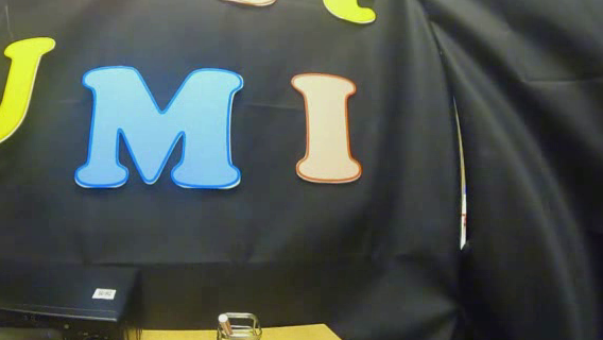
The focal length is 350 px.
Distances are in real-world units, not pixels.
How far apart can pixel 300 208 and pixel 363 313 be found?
35.7cm

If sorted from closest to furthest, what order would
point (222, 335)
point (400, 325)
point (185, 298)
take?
point (222, 335) → point (185, 298) → point (400, 325)

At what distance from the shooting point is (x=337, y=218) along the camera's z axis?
0.798 meters

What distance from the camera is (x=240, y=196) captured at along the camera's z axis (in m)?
0.716

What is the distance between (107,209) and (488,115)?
3.164ft

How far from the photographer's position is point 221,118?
0.720 meters

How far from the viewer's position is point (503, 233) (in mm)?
728

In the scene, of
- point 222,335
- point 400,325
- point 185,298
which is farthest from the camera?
point 400,325

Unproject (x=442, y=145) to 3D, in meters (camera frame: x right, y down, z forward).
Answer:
(0.392, -0.092, 0.896)

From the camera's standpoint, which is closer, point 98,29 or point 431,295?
point 98,29

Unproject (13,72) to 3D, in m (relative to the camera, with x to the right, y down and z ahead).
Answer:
(-0.619, -0.302, 0.548)

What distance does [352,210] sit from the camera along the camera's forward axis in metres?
0.817

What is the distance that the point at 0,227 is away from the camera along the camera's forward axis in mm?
501

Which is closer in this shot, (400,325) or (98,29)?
(98,29)

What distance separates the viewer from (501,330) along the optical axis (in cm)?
67.4

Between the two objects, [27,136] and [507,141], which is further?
[507,141]

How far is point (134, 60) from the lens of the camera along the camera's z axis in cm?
67.0

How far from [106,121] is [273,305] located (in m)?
0.593

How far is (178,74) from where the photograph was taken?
2.309ft

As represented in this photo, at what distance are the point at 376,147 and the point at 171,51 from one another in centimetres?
55.7

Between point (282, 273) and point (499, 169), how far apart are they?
0.621m

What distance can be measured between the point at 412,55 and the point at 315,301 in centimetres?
83.4

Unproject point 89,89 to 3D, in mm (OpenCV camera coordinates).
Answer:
(-436, -221, 620)
